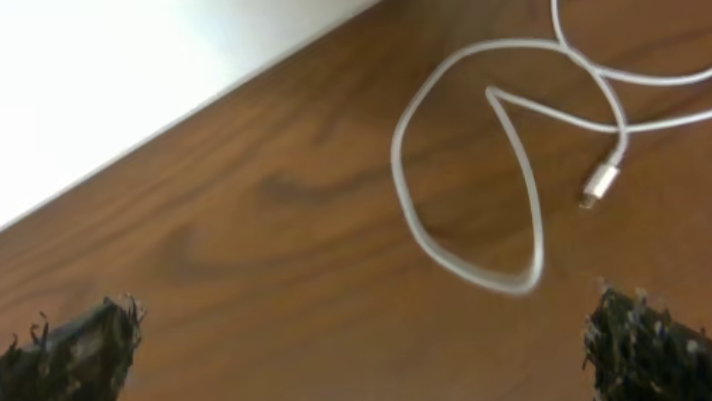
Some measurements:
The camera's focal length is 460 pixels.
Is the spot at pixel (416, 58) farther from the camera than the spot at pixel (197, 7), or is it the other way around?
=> The spot at pixel (416, 58)
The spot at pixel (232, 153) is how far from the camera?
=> About 290 mm
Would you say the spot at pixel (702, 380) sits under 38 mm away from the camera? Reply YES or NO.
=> NO
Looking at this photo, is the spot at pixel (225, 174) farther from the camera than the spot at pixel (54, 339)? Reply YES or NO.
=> YES
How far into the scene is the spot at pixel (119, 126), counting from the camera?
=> About 277 mm
